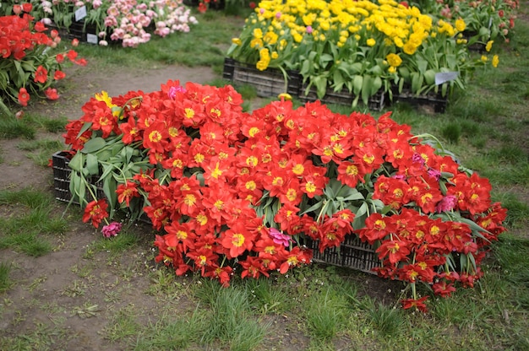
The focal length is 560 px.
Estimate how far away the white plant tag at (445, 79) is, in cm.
536.7
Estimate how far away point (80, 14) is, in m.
6.561
